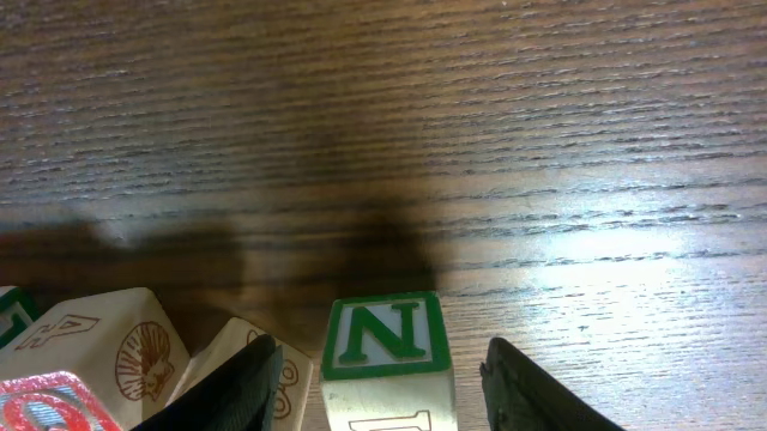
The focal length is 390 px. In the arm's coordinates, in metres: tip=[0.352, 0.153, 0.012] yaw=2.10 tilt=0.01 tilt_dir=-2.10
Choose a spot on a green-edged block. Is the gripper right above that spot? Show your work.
Green-edged block: at (387, 337)
Where the gripper would land: (379, 356)
Error right in the picture ≈ 0.002 m
Error up in the picture ≈ 0.007 m
Picture right, in the arm's axes = (cos(yaw), sin(yaw)) = (cos(2.10), sin(2.10)) = (-0.505, 0.863)
Picture up, in the arm's axes = (-sin(yaw), cos(yaw)) = (-0.863, -0.505)
Move = error right × picture right + error up × picture up = 0.002 × (-0.505, 0.863) + 0.007 × (-0.863, -0.505) = (-0.007, -0.002) m
Target = tip + move = (0.352, 0.153) + (-0.007, -0.002) = (0.345, 0.151) m
Distance to move = √((-0.007)² + (-0.002)²) = 0.007 m
Lined up (within 0.02 m)? 0.007 < 0.02, so yes
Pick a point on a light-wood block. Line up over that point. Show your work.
Light-wood block: at (387, 365)
Where the gripper would land: (379, 356)
Error right in the picture ≈ 0.002 m
Error up in the picture ≈ 0.007 m (measured parallel to the ground, though from here the point appears below the landing spot)
Picture right, in the arm's axes = (cos(yaw), sin(yaw)) = (cos(2.10), sin(2.10)) = (-0.505, 0.863)
Picture up, in the arm's axes = (-sin(yaw), cos(yaw)) = (-0.863, -0.505)
Move = error right × picture right + error up × picture up = 0.002 × (-0.505, 0.863) + 0.007 × (-0.863, -0.505) = (-0.007, -0.002) m
Target = tip + move = (0.352, 0.153) + (-0.007, -0.002) = (0.345, 0.151) m
Distance to move = √((-0.007)² + (-0.002)²) = 0.007 m
Lined up before the move (within 0.02 m)? 0.007 < 0.02, so yes
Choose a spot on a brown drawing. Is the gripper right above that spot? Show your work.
Brown drawing: at (145, 369)
Where the gripper would land: (379, 356)
Error right in the picture ≈ -0.060 m
Error up in the picture ≈ -0.007 m
Picture right, in the arm's axes = (cos(yaw), sin(yaw)) = (cos(2.10), sin(2.10)) = (-0.505, 0.863)
Picture up, in the arm's axes = (-sin(yaw), cos(yaw)) = (-0.863, -0.505)
Move = error right × picture right + error up × picture up = -0.060 × (-0.505, 0.863) + (-0.007) × (-0.863, -0.505) = (0.036, -0.048) m
Target = tip + move = (0.352, 0.153) + (0.036, -0.048) = (0.388, 0.105) m
Distance to move = √(0.036² + (-0.048)²) = 0.060 m
Lined up (within 0.02 m)? 0.060 ≥ 0.02, so no
